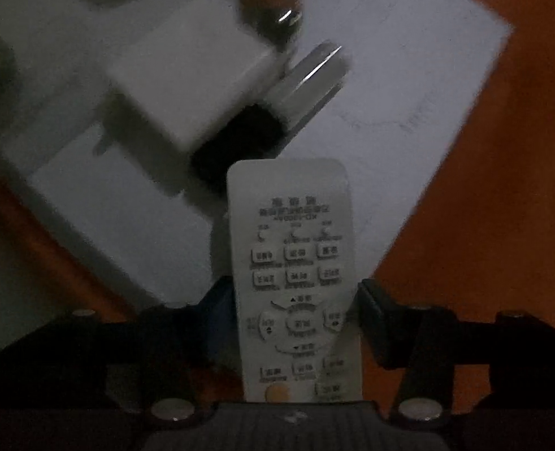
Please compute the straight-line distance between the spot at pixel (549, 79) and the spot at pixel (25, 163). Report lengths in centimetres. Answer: 34.0 centimeters
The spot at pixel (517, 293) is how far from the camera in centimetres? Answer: 21.9 centimeters
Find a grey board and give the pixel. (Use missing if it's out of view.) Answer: (412, 62)
